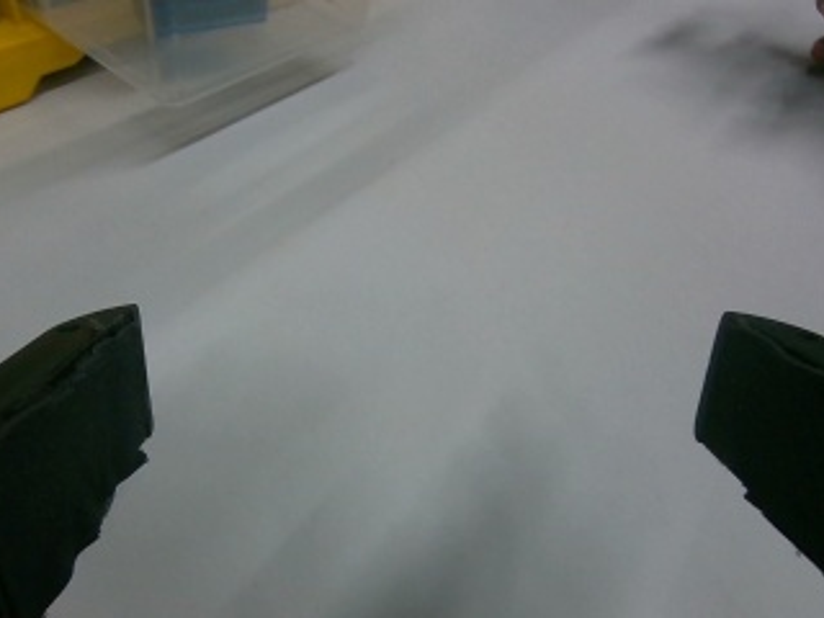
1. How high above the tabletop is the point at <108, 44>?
37 millimetres
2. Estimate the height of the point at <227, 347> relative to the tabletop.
0 millimetres
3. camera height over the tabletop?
142 millimetres
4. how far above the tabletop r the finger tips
52 millimetres
